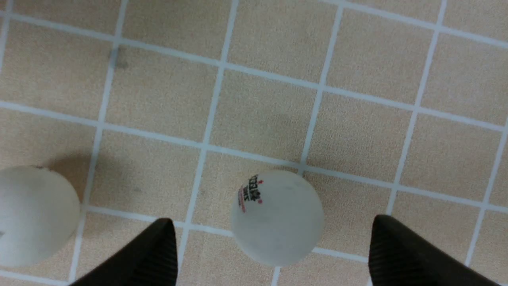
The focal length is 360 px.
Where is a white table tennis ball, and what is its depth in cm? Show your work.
Position in the image: (39, 201)
Endpoints: (40, 167), (40, 261)
Size in the image = 261 - 167 = 94 px
Physical size ≈ 3.7 cm
Distance = focal length · physical size / size in the image = 360 · 3.7 / 94 = 14.2 cm
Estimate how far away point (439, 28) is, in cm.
17.2
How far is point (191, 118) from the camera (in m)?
0.168
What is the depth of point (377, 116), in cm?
17.4
